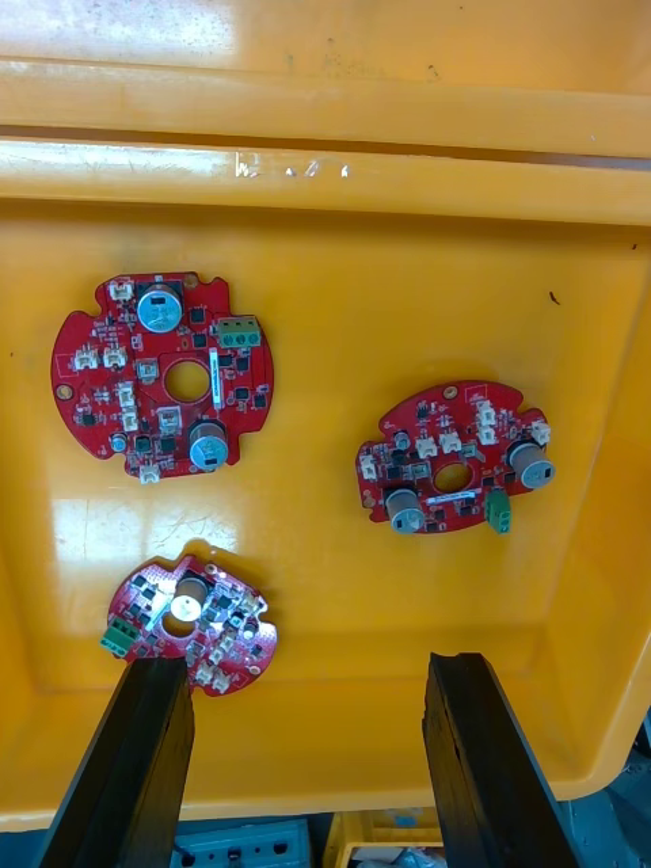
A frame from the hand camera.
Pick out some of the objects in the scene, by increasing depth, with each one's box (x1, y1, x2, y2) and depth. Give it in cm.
yellow plastic bin: [0, 0, 651, 829]; 15.2 cm
red circuit board: [52, 273, 274, 481]; 22.1 cm
red circuit board: [357, 381, 549, 533]; 24.0 cm
red circuit board: [102, 556, 277, 696]; 28.8 cm
blue plastic part: [171, 819, 311, 868]; 161.9 cm

